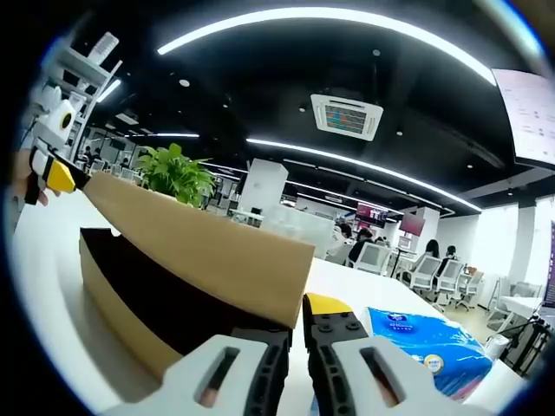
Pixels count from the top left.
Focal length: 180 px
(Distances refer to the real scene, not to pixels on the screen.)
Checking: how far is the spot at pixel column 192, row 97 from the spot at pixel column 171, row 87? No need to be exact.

about 0.5 metres

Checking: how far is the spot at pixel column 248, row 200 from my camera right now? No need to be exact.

about 4.7 metres

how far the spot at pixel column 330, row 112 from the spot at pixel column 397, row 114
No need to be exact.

about 1.0 metres

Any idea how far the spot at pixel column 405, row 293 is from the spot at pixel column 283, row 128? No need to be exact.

about 3.3 metres

